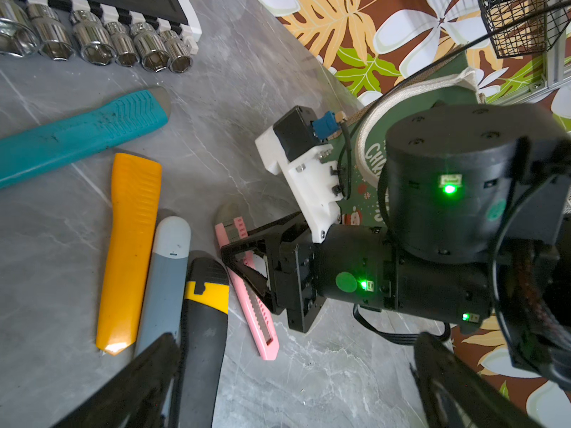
In the tool frame, what's the up-or-down component of the offset to the teal knife @ <43, 149> from the tool axis?
Up: 5.0 cm.
How far forward until the jaws are level with the teal knife @ <43, 149>?
10.0 cm.
Is the teal knife @ <43, 149> on the left or right of the gripper as seen in the photo?
Left.
